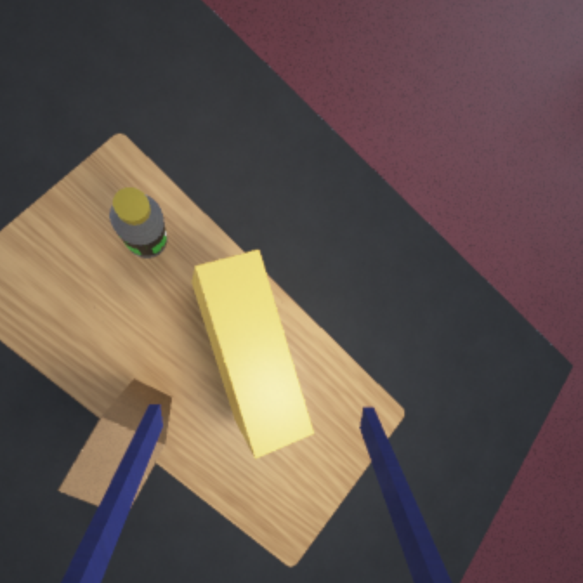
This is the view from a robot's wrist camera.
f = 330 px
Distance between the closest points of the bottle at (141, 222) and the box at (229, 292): 5.1 centimetres
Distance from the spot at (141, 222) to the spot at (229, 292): 10.3 centimetres
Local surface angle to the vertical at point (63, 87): 90°
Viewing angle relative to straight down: 19°
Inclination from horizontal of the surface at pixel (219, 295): 0°
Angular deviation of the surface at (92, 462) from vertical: 90°
